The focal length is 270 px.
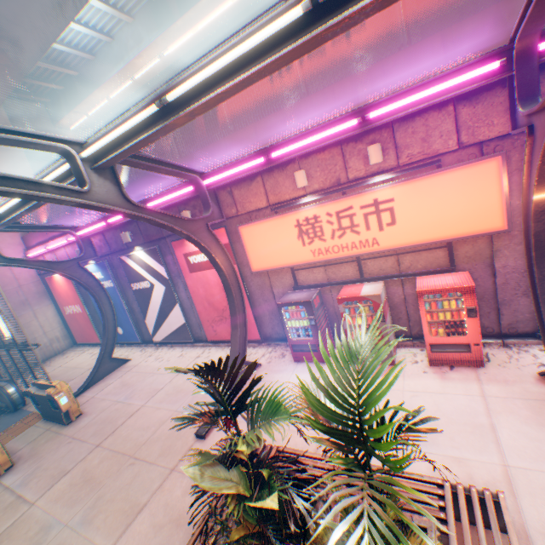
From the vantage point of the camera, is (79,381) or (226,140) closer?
(226,140)

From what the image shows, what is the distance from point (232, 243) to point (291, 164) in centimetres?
332

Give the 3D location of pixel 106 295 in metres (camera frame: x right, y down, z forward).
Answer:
(-7.34, 1.03, 12.01)

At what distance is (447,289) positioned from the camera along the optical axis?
6.03 metres

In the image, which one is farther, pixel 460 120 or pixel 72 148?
pixel 460 120

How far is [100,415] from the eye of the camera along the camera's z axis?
8844mm

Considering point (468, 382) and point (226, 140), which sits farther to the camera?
point (226, 140)

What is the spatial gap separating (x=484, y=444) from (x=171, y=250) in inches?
414

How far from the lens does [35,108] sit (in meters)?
17.5

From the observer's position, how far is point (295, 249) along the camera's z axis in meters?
8.15

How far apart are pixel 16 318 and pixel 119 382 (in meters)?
4.16

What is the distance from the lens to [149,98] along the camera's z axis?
109 ft

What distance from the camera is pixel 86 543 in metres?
4.95

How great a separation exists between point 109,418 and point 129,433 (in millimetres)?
1521

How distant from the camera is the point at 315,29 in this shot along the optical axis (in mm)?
3045

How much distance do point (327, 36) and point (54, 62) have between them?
63.4ft

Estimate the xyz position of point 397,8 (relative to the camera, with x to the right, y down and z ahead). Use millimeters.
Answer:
(2724, -5773, 5949)

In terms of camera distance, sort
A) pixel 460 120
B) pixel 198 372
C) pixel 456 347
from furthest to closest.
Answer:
pixel 456 347 > pixel 460 120 > pixel 198 372

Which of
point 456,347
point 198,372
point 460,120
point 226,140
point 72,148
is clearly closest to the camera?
point 198,372

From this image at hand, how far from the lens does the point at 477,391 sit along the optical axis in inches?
223

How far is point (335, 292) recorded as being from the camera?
27.5 feet

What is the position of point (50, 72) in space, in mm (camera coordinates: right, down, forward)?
(-12720, -11450, 15625)

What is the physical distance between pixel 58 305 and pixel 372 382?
19793 mm
